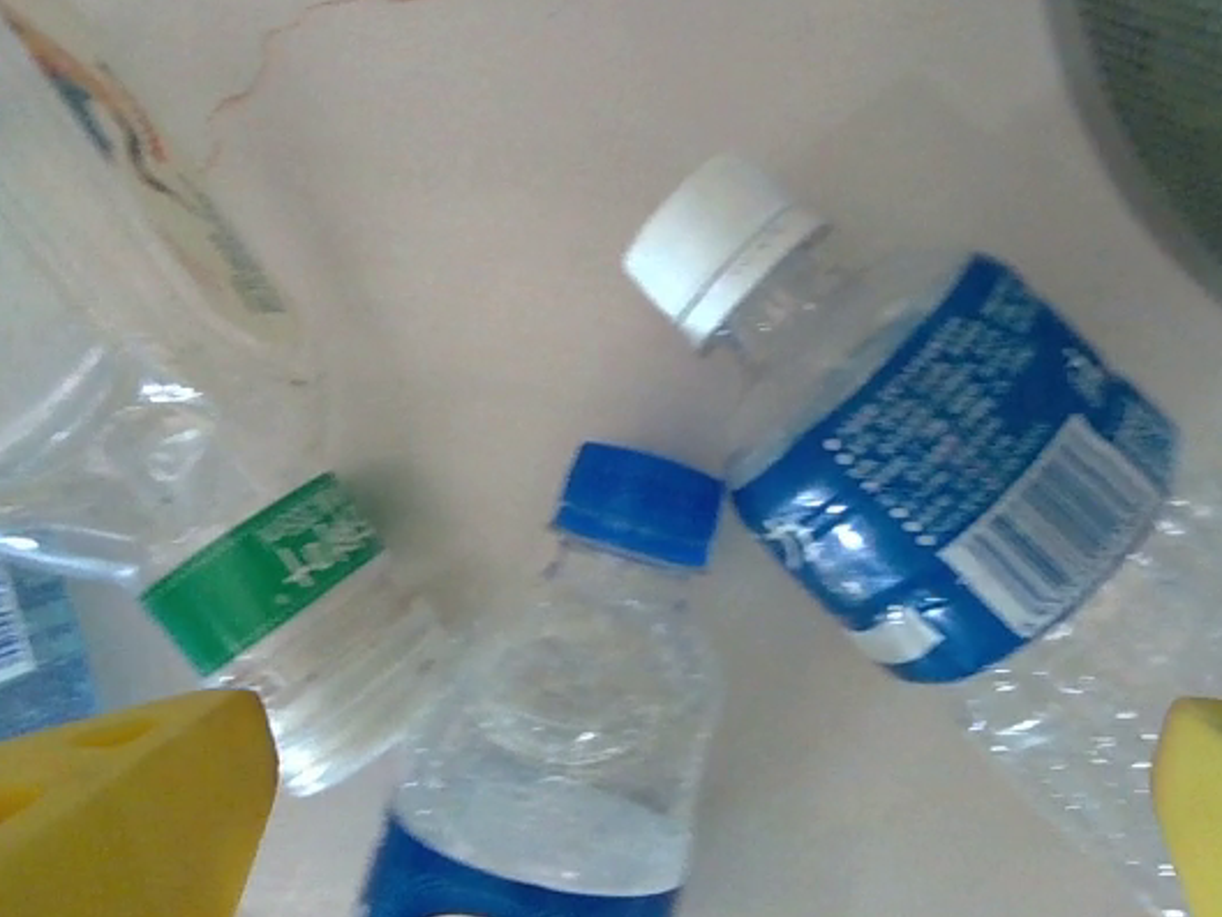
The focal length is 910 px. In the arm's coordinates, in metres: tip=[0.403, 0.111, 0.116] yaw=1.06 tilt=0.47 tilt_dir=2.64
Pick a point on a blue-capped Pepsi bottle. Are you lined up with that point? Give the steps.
Blue-capped Pepsi bottle: at (560, 784)
Going straight down, the gripper lands at: (717, 572)
Error right in the picture: about -0.026 m
Error up in the picture: about -0.029 m
Picture right, in the arm's axes = (cos(yaw), sin(yaw)) = (cos(1.06), sin(1.06)) = (0.489, 0.872)
Picture up, in the arm's axes = (-sin(yaw), cos(yaw)) = (-0.872, 0.489)
Move = error right * picture right + error up * picture up = -0.026 * (0.489, 0.872) + (-0.029) * (-0.872, 0.489) = (0.013, -0.037) m
Target = tip + move = (0.403, 0.111) + (0.013, -0.037) = (0.416, 0.074) m
Length of the move = sqrt(0.013^2 + (-0.037)^2) = 0.039 m
Lined up (within 0.02 m)? 0.039 >= 0.02, so no
